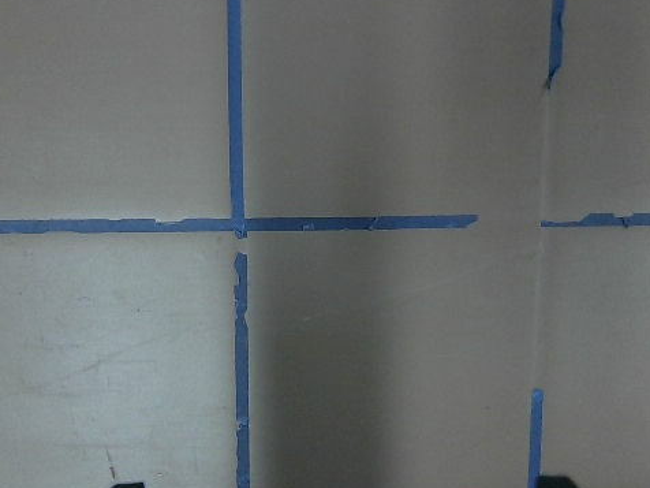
Estimate how far from the lens the spot at x=68, y=211 is. Use cm.
Around 46.5 cm.

Checking: how far is the spot at x=82, y=30 from my camera right now (cm)?
About 45.4 cm from the camera.

How far from the camera would you say the spot at x=503, y=89 is (cm)?
About 49.7 cm.

